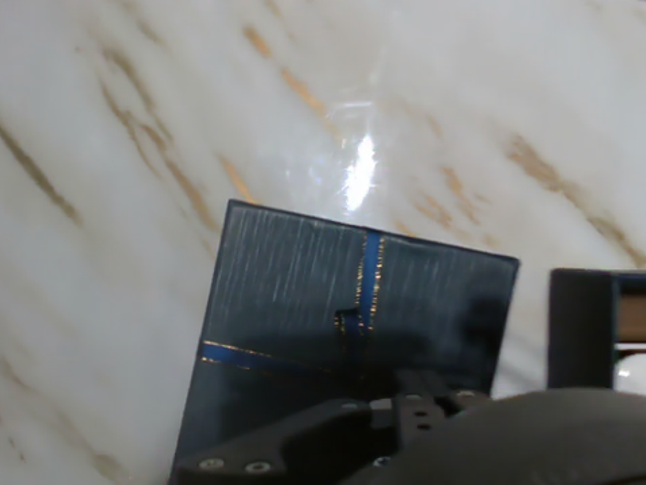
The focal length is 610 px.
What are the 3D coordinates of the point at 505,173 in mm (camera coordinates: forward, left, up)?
(340, -101, 38)

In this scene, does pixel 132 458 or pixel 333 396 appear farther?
pixel 132 458

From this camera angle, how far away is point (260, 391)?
30.4cm

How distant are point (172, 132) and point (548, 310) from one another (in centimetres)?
22.9

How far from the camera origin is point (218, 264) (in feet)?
0.992

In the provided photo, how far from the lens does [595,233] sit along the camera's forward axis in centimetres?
34.2

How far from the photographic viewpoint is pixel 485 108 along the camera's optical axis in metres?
0.339

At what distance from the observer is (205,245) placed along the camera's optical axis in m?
0.335

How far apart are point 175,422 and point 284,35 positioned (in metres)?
0.221

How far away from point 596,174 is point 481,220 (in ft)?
0.225

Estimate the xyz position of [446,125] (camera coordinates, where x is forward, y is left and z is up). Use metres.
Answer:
(0.338, -0.068, 0.064)

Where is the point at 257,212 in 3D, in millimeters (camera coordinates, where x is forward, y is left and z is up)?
(301, 32, 15)

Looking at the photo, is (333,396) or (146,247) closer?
(333,396)

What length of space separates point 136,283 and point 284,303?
0.089 meters

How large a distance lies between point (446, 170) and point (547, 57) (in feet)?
0.272

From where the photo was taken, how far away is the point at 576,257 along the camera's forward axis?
1.122ft

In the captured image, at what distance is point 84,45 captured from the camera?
0.332m

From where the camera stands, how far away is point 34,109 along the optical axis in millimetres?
332

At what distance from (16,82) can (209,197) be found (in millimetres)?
121

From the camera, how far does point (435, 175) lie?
0.339 meters
